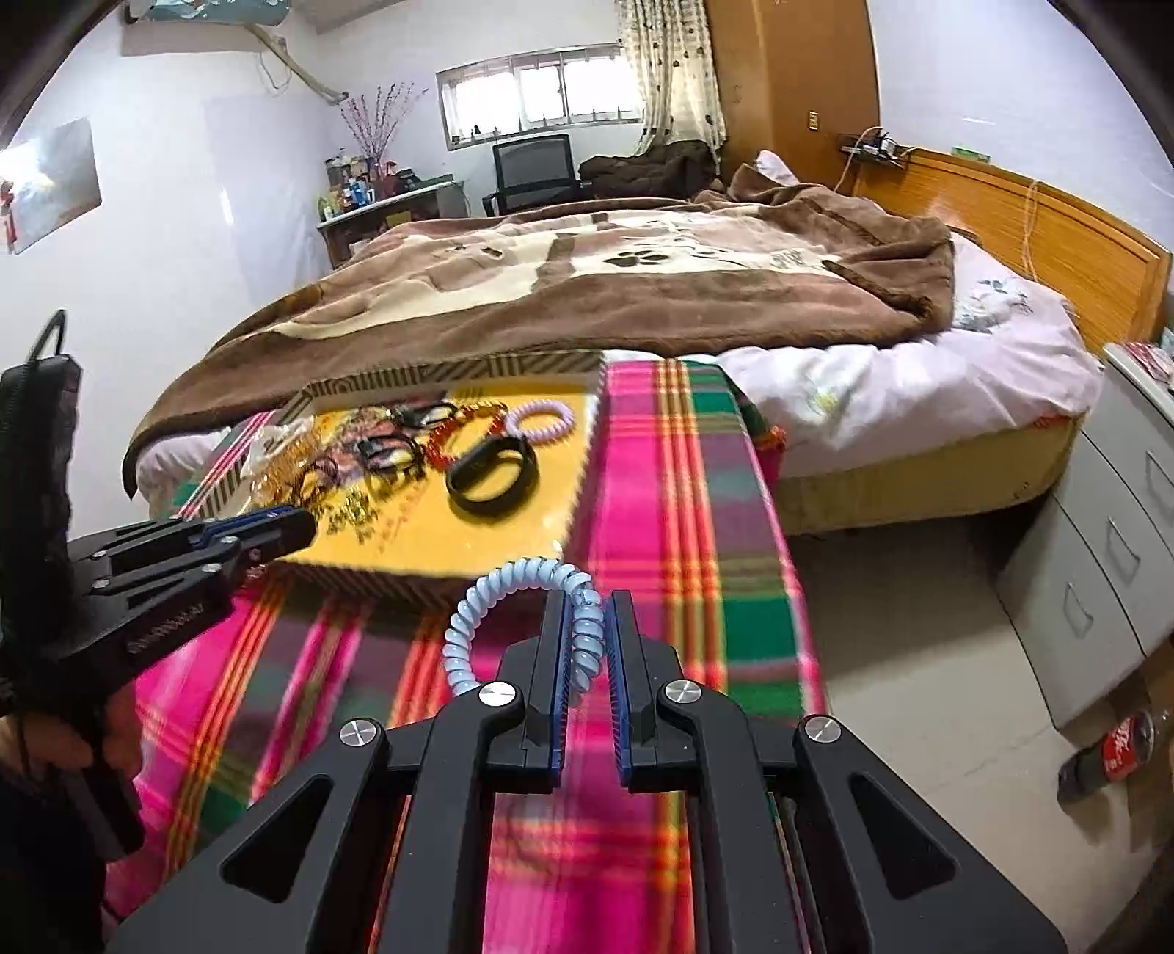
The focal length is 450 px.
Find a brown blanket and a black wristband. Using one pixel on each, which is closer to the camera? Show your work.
Brown blanket: pixel (764, 263), depth: about 82.6 cm
Black wristband: pixel (483, 459), depth: about 30.7 cm
Compare the depths: 30.7 < 82.6
Answer: black wristband
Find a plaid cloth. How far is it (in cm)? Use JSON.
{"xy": [588, 866], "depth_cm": 13.5}
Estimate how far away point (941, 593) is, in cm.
69.8
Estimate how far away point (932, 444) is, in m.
0.476
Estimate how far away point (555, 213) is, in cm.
146.3
